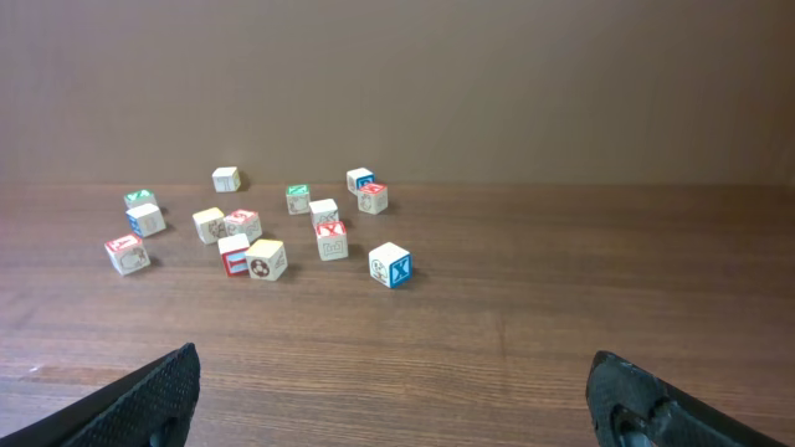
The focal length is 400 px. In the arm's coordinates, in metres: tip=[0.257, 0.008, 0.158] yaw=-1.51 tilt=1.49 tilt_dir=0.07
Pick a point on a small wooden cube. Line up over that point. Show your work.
Small wooden cube: pixel (126, 248)
Spot straight below the gripper: below the image
Error right in the image ≈ -0.299 m
Error up in the image ≈ 0.299 m
Image right, in the arm's axes = (cos(yaw), sin(yaw)) = (cos(-1.51), sin(-1.51)) = (0.061, -0.998)
Image up, in the arm's axes = (-sin(yaw), cos(yaw)) = (0.998, 0.061)
Move = error right · image right + error up · image up = -0.299 · (0.061, -0.998) + 0.299 · (0.998, 0.061) = (0.280, 0.317) m
New position = tip + move = (0.257, 0.008) + (0.280, 0.317) = (0.537, 0.325) m
Length of the move = √(0.280² + 0.317²) = 0.423 m
Lined up before the move (within 0.02 m)? 0.423 ≥ 0.02, so no
